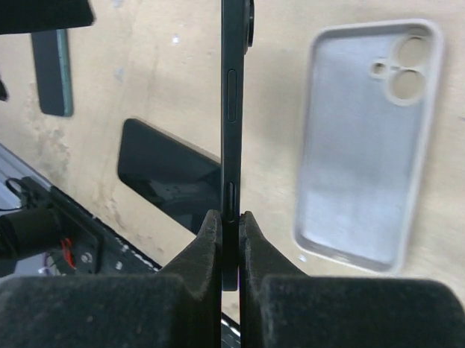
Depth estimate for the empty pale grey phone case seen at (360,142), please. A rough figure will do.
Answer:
About 0.21 meters
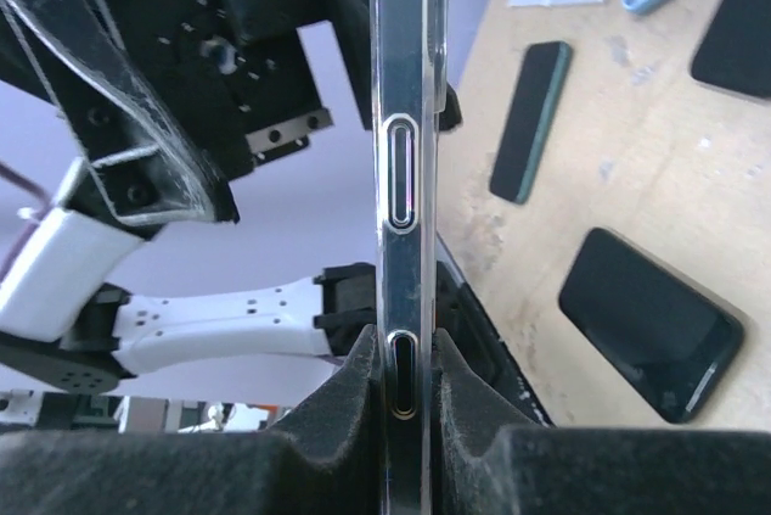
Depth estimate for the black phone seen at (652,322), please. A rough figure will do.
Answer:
About 0.33 meters
